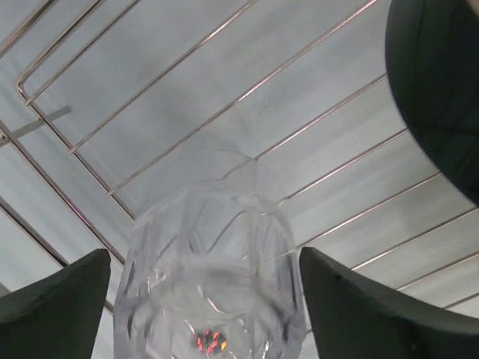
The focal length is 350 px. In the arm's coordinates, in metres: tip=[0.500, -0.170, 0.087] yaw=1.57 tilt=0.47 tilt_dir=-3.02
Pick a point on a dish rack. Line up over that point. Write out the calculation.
Dish rack: pixel (437, 231)
Where the gripper would land: (211, 195)
Offset right in the picture ≈ 0.141 m
Offset up in the picture ≈ -0.024 m
Picture right, in the arm's axes = (cos(yaw), sin(yaw)) = (cos(1.57), sin(1.57)) = (0.001, 1.000)
Picture up, in the arm's axes = (-sin(yaw), cos(yaw)) = (-1.000, 0.001)
Move = offset right × picture right + offset up × picture up = 0.141 × (0.001, 1.000) + (-0.024) × (-1.000, 0.001) = (0.024, 0.141) m
New position = tip + move = (0.500, -0.170) + (0.024, 0.141) = (0.524, -0.029) m
Distance to move = √(0.024² + 0.141²) = 0.143 m
Already lined up (within 0.02 m)? 0.143 ≥ 0.02, so no
